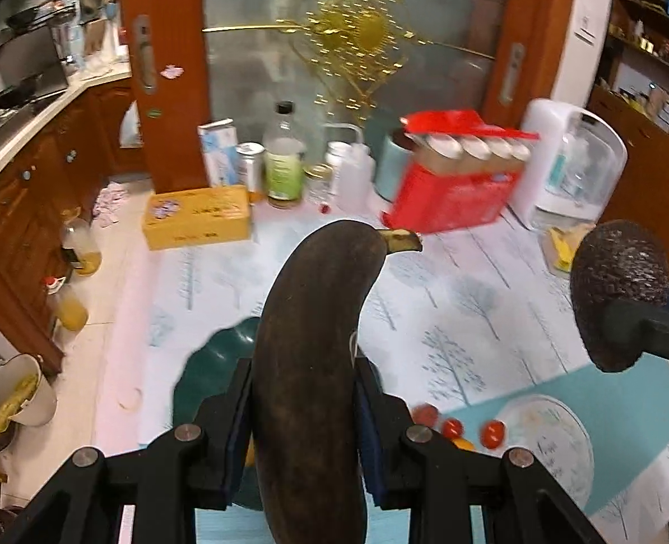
Query: Tell me the distance from the camera to the surface at (471, 473). Report lengths in mm. A rough figure will do. Answer in a sentence.
Result: The z-distance from the camera to the surface at (471, 473) is 67 mm.
Query: Tell me the distance from the camera to the surface at (310, 194). Report lengths in mm. A rough figure will do. Answer in a sentence.
Result: The z-distance from the camera to the surface at (310, 194) is 647 mm.
Query: Tell me the distance from the camera to the surface at (525, 141). Report lengths in mm. A rough figure will do. Answer in a sentence.
Result: The z-distance from the camera to the surface at (525, 141) is 559 mm.
